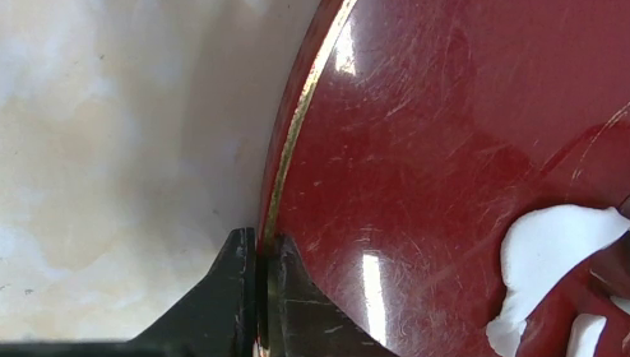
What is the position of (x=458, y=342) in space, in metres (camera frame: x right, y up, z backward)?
(0.050, -0.058, -0.200)

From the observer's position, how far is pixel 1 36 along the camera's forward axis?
10.6 cm

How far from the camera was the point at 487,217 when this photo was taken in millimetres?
179

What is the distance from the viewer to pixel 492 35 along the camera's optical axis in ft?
0.49

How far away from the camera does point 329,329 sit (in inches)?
3.30

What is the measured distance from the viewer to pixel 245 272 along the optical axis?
0.11 m

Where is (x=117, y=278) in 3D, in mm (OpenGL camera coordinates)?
(-52, -27, -141)

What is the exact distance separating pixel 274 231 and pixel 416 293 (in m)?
0.06

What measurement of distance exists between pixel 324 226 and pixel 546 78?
0.08m

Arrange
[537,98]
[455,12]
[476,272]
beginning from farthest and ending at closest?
[476,272] → [537,98] → [455,12]

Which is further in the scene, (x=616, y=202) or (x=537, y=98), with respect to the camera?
(x=616, y=202)

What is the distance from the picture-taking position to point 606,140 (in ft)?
0.61

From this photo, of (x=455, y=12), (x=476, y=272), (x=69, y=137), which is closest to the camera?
(x=69, y=137)

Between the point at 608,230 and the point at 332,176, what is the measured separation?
4.23 inches

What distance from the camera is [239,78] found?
0.428ft

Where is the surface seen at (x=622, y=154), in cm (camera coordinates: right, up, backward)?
(10.0, 0.8, -19.1)

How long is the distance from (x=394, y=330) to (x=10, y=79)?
13.6 cm

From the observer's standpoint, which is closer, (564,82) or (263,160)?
(263,160)

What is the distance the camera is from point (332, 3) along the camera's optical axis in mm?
127

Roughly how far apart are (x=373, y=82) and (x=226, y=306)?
0.244ft

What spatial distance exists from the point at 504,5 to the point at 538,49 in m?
0.02

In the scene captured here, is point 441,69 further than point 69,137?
Yes

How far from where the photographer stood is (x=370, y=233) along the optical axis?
0.16 meters
